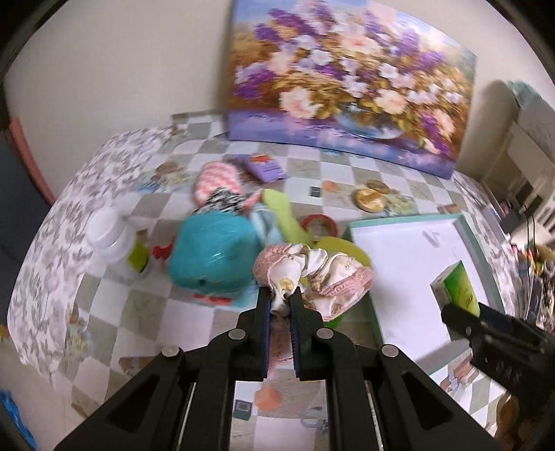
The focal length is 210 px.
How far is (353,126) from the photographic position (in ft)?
1.289

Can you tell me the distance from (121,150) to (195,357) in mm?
622

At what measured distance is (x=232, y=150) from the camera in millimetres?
422

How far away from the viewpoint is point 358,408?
0.138 ft

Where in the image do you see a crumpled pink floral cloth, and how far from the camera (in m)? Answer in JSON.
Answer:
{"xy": [312, 273], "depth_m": 0.127}

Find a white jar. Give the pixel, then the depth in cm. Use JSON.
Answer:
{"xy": [111, 236], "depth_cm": 18.0}

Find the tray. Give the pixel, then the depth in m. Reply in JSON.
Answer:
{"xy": [409, 250], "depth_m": 0.293}

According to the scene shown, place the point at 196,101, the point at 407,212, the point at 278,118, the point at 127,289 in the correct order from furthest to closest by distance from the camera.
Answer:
the point at 196,101 > the point at 278,118 > the point at 407,212 > the point at 127,289

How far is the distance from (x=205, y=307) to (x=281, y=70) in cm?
44.5

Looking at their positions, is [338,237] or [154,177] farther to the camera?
[154,177]

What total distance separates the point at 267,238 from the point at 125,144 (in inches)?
22.17

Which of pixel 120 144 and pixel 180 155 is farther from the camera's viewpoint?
pixel 120 144

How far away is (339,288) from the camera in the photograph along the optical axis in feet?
0.403

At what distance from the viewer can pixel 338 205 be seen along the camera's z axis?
13.42 inches

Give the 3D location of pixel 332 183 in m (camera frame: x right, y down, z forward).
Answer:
(0.101, -0.101, 0.370)

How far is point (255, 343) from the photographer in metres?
0.077

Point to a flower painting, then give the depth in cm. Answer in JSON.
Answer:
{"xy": [347, 80], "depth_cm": 33.0}

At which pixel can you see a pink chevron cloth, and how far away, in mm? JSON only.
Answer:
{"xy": [215, 180], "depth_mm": 304}

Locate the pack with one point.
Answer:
[457,288]

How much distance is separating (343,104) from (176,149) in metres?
0.386

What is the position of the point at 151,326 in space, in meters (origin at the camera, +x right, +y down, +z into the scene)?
(-0.157, 0.111, 0.218)

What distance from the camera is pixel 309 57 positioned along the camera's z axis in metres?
0.308

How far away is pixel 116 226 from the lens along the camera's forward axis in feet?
0.609
